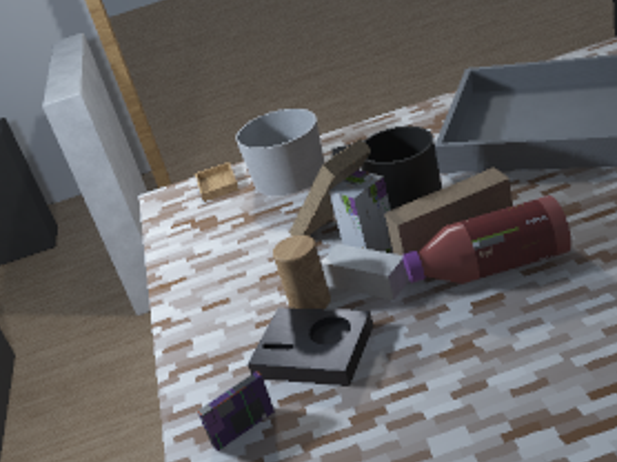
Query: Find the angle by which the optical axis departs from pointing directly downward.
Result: approx. 58 degrees
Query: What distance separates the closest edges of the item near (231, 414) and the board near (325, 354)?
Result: approx. 3.3 cm
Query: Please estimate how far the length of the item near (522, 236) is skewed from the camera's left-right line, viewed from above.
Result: approx. 10 degrees
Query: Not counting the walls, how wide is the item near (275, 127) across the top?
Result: approx. 10.6 cm
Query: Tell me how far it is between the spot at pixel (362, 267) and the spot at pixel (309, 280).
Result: approx. 5.9 cm
